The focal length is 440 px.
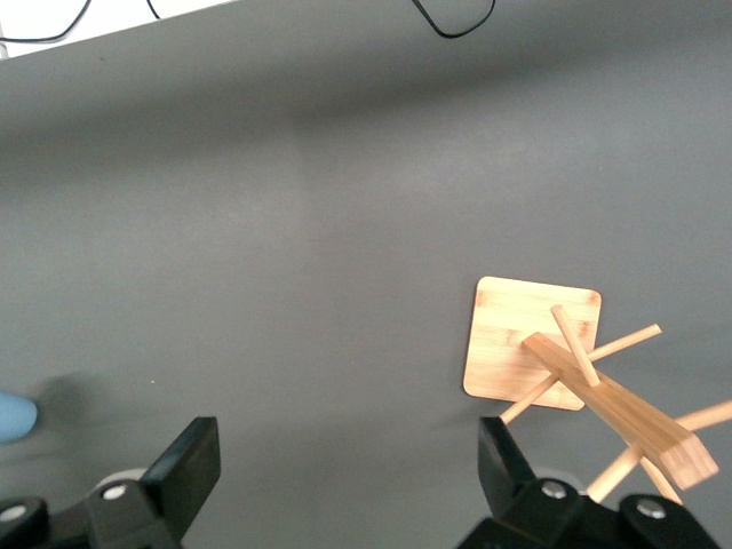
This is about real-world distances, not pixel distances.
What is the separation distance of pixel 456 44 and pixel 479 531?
618mm

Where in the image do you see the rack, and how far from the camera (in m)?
[532, 342], 0.549 m

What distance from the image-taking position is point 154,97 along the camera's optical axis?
61.9 centimetres

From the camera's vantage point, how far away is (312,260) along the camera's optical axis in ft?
2.00

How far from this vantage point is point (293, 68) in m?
0.60

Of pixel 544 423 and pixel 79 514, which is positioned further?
pixel 544 423

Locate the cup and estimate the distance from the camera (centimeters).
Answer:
(13, 414), 61.3 centimeters

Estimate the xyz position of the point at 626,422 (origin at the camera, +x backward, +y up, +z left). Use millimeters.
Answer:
(-300, -100, -176)

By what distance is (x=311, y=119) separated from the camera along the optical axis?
23.67 inches

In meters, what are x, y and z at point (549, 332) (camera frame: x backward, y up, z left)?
(-0.579, -0.074, -0.237)

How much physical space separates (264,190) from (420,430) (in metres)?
0.39

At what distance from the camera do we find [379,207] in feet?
1.97

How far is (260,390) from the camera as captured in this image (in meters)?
0.62

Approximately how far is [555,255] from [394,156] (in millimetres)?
251

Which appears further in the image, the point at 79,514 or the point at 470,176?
the point at 470,176

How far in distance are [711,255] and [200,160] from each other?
27.30 inches

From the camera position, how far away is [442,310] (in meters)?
0.60

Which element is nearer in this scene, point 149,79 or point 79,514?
point 79,514

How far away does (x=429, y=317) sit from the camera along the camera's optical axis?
0.60m
